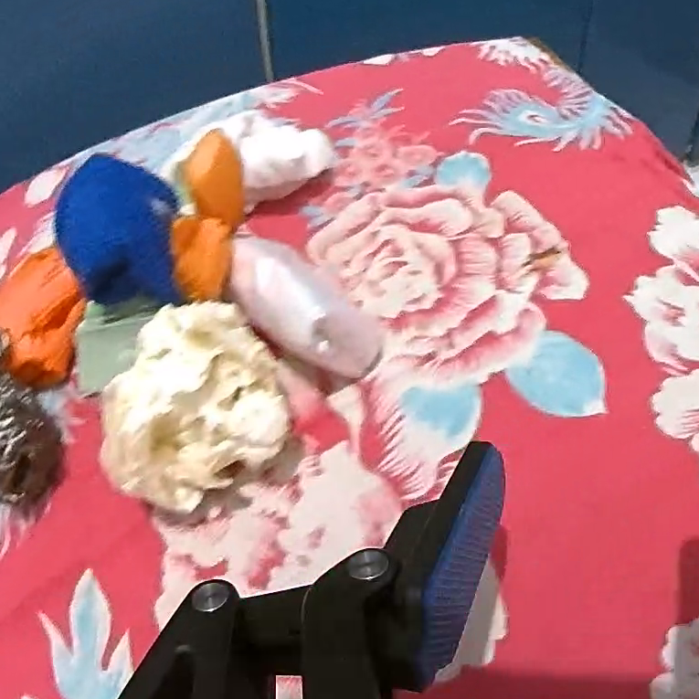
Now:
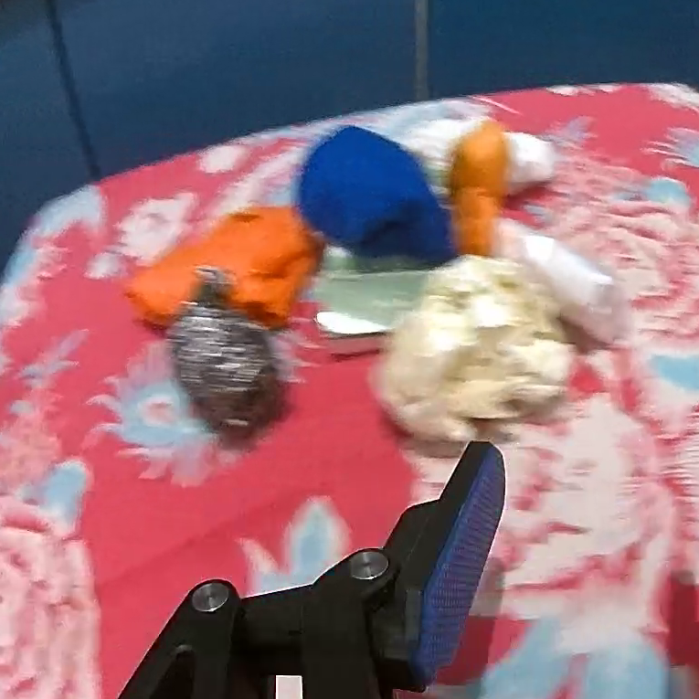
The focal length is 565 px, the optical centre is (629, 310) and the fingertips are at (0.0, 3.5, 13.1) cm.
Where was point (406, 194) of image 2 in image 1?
[116, 237]
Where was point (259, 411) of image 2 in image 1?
[35, 481]
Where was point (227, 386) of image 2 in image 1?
out of view
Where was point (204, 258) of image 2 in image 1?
out of view
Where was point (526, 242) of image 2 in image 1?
[258, 266]
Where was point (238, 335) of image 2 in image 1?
[0, 408]
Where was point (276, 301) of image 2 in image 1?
[51, 357]
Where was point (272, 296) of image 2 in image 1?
[47, 351]
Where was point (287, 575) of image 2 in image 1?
[72, 648]
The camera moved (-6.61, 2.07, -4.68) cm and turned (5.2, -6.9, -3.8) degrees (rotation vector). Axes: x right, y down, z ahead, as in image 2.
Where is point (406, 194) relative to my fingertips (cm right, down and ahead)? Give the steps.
Match in image 1: (116, 237)
Lens distortion: too large to triangulate
Estimated depth ≈ 19.5 cm
Right of the camera ≈ -8.3 cm
Down from the camera ≈ -4.3 cm
Offset = (right, down, depth) - fingertips = (-8.3, -4.3, 19.5) - (0.0, 3.5, 13.1) = (-8.3, -7.8, 6.4) cm
Between the fingers? no
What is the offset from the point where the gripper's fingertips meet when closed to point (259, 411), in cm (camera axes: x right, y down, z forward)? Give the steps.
Match in image 1: (35, 481)
Lens distortion: too large to triangulate
Estimated depth ≈ 17.3 cm
Right of the camera ≈ -13.6 cm
Down from the camera ≈ 3.7 cm
Offset = (right, down, depth) - fingertips = (-13.6, 3.7, 17.3) - (0.0, 3.5, 13.1) = (-13.6, 0.2, 4.2) cm
Between the fingers? no
